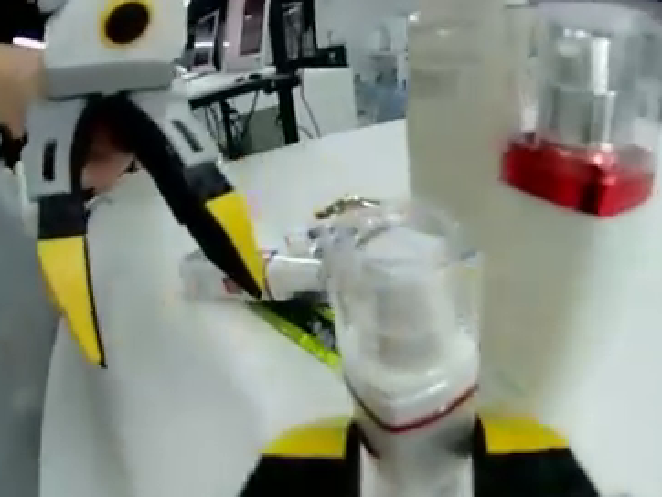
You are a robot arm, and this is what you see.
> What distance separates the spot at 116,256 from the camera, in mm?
374 millimetres
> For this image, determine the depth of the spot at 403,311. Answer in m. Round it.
0.07 metres
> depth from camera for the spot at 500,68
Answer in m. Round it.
0.09 metres
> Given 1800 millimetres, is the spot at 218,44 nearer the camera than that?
yes
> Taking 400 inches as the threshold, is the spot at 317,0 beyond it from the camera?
no
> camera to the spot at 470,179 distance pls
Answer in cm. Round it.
11 centimetres
